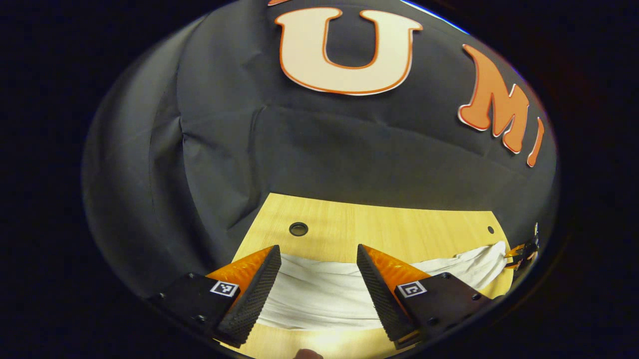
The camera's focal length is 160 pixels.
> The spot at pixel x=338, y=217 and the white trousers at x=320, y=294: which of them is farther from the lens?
the spot at pixel x=338, y=217
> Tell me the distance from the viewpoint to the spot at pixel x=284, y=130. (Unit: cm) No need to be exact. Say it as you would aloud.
forty centimetres
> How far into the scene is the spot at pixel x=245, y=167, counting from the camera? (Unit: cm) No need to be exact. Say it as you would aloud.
forty-five centimetres
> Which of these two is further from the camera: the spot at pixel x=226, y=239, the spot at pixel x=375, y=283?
the spot at pixel x=226, y=239
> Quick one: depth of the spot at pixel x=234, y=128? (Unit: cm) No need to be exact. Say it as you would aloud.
thirty-seven centimetres
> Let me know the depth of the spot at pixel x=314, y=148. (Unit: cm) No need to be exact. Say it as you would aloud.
forty-three centimetres
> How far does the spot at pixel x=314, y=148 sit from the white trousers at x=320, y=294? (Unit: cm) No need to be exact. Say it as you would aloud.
forty-three centimetres
